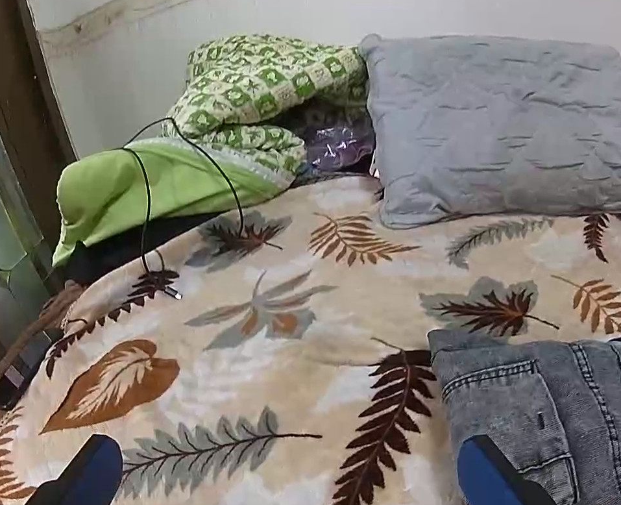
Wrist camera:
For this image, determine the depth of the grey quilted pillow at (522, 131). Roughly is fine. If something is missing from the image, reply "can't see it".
55 centimetres
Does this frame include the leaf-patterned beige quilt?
yep
